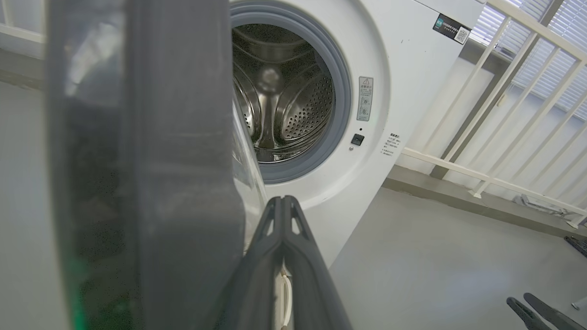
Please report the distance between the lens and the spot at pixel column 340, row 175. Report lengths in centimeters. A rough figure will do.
Estimated at 50 centimetres.
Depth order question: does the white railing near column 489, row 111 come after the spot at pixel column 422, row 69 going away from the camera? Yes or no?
Yes
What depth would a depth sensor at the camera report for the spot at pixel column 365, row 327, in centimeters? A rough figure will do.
Close to 62 centimetres.
